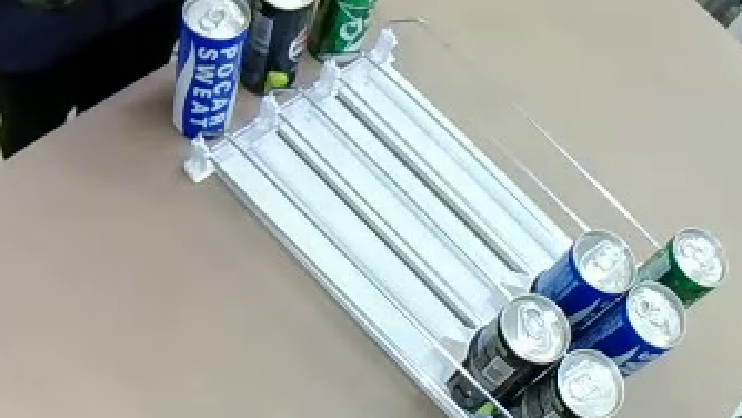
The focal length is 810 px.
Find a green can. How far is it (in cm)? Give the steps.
Location: (692, 263)
Endpoints: (666, 246), (707, 290)
Apparent span = sqrt((707 - 666)**2 + (290 - 246)**2) = 60 px
True span ~ 4.6 cm
Distance = focal length * true span / apparent span = 810 * 4.6 / 60 = 62.1 cm
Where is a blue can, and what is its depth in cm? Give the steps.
Location: (594, 274)
Endpoints: (566, 253), (613, 303)
Apparent span = sqrt((613 - 566)**2 + (303 - 253)**2) = 69 px
True span ~ 4.9 cm
Distance = focal length * true span / apparent span = 810 * 4.9 / 69 = 57.5 cm
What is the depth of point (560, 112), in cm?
82.0
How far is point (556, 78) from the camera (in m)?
0.84
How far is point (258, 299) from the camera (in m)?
0.62
